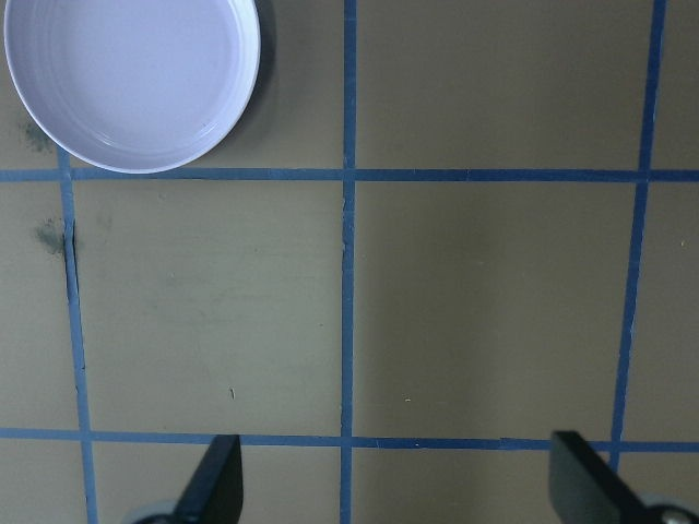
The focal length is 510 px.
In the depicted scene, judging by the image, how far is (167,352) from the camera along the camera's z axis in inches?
17.60

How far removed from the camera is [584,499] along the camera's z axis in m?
0.123

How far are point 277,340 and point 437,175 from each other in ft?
0.644

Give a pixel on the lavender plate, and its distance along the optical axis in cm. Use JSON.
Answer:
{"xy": [132, 76], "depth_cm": 40.8}

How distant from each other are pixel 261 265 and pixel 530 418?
0.890ft

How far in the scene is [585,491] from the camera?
4.79 inches

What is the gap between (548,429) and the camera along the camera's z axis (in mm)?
447

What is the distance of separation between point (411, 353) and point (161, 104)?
0.966ft

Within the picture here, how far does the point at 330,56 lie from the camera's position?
403 millimetres

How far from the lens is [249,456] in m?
0.461

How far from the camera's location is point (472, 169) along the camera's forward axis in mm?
413

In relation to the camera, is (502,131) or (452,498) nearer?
(502,131)

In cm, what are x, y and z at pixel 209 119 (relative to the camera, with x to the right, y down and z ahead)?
(-11.9, -11.3, 40.9)

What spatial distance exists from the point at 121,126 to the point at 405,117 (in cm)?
23.2

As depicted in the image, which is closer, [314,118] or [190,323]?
[314,118]

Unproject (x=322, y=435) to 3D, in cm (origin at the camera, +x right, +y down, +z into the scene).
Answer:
(-3.0, 15.9, 45.5)

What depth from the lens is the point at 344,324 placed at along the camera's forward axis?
0.437m
